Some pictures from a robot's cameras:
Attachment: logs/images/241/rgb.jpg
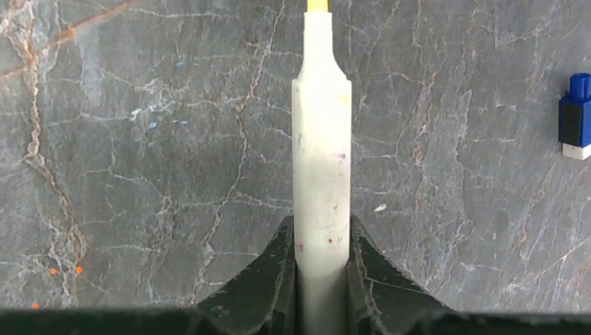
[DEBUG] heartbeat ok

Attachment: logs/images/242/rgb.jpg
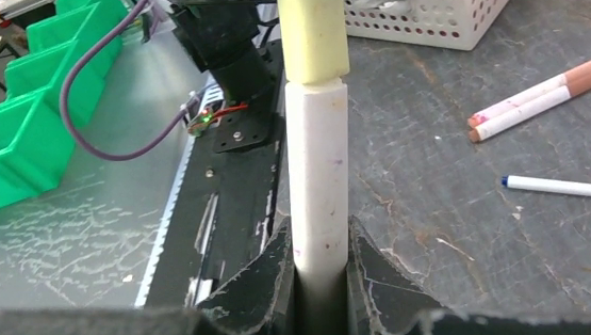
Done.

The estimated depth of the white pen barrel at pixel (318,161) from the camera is 9.2 centimetres.
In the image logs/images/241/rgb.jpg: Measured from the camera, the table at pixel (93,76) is 12.6 centimetres away.
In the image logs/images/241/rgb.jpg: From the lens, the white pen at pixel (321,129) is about 9.1 centimetres away.
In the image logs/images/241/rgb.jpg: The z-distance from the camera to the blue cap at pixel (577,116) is 20.3 centimetres.
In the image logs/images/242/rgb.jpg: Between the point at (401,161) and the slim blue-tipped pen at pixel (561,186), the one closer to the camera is the slim blue-tipped pen at pixel (561,186).
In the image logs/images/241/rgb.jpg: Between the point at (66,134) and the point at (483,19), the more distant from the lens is the point at (483,19).
